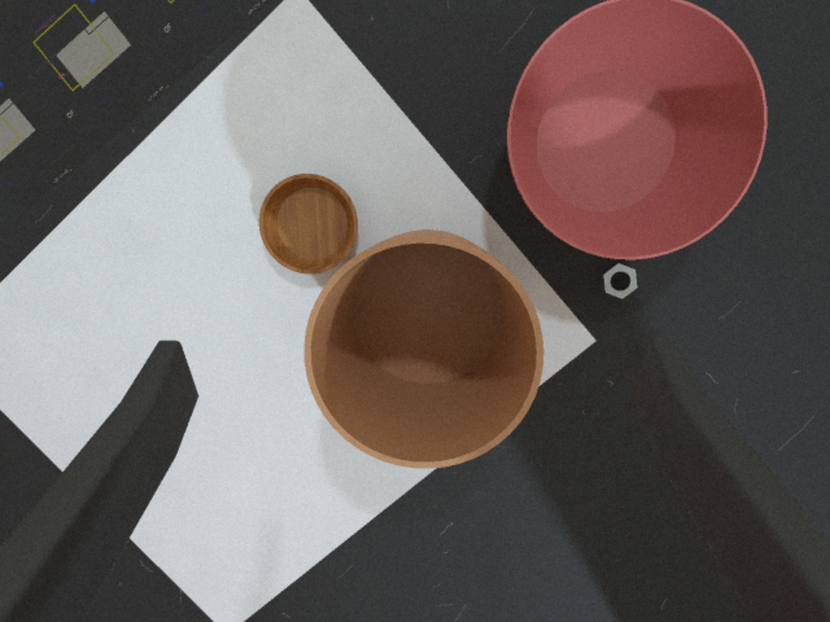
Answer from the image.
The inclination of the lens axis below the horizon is 79 deg.
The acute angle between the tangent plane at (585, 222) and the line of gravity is 32 deg.
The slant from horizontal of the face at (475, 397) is 88 deg.
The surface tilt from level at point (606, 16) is 78 deg.
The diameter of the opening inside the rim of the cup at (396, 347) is 8 centimetres.
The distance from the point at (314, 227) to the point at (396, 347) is 8 centimetres.
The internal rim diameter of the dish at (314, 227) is 5 centimetres.
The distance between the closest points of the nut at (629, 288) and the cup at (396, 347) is 5 centimetres.
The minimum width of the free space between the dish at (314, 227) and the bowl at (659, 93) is 8 centimetres.
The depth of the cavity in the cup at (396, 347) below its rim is 9 centimetres.
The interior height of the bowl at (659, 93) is 5 centimetres.
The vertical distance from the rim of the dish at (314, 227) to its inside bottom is 1 centimetre.
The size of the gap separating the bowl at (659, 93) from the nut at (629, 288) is 2 centimetres.
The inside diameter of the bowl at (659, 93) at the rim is 10 centimetres.
